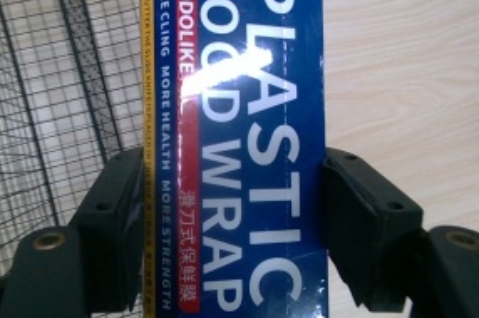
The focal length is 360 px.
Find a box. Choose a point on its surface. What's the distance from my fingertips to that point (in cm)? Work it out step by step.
Where the fingertips would meet: pixel (227, 176), depth ≈ 11.4 cm
Box: pixel (236, 290), depth ≈ 8.7 cm
Forward = object depth - fingertip depth = 8.7 - 11.4 = -2.7 cm
Right of the fingertips ≈ 0.0 cm
Down from the fingertips ≈ 2.5 cm
Straight-line distance = √(forward² + right² + down²) = √((-2.7)² + 0.0² + 2.5²) = 3.7 cm
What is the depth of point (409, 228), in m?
0.070
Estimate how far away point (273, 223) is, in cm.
9.0
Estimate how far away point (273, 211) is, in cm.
9.1
